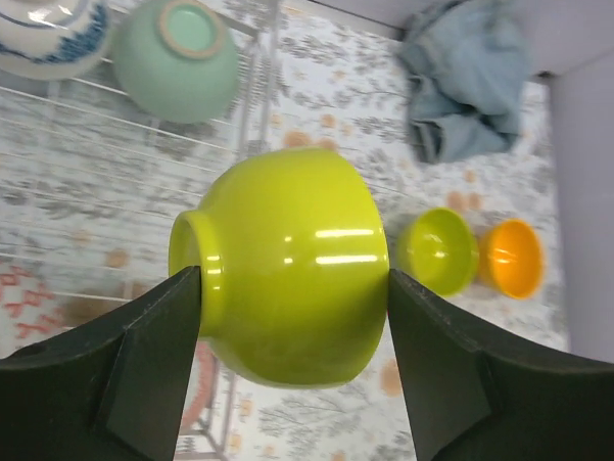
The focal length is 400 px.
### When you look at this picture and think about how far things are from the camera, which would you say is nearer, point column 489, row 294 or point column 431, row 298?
Point column 431, row 298

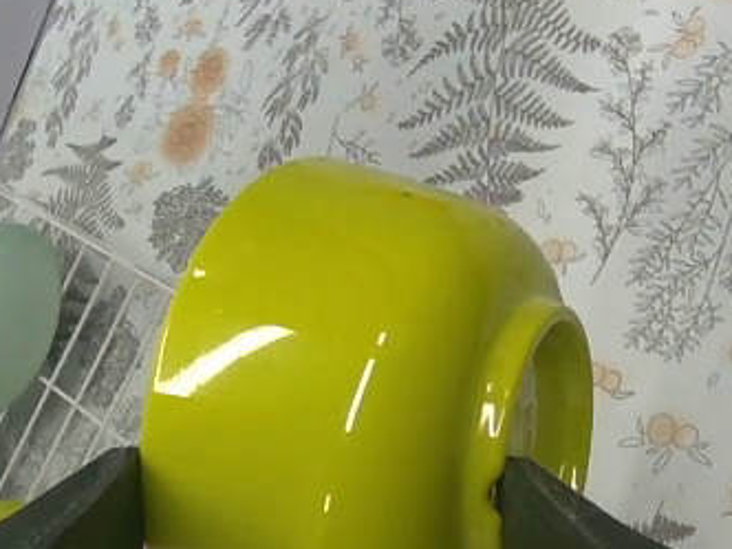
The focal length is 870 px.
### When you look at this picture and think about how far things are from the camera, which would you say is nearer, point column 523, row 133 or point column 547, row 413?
Point column 547, row 413

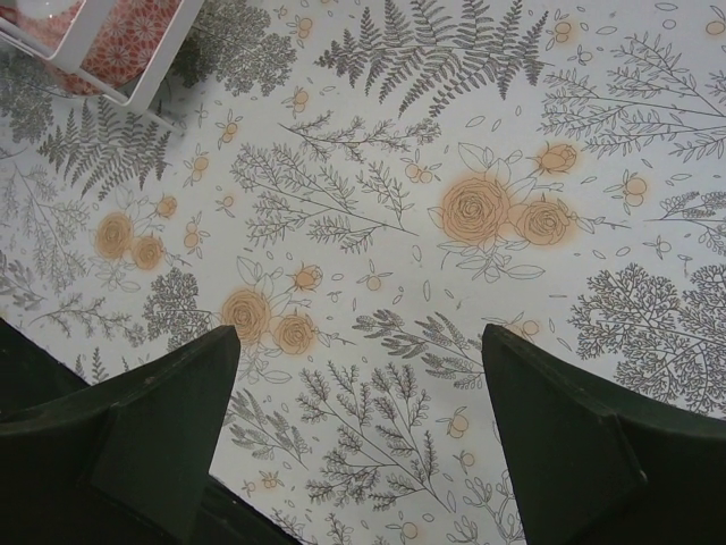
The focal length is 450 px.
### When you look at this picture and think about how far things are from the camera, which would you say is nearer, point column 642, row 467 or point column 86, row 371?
Point column 642, row 467

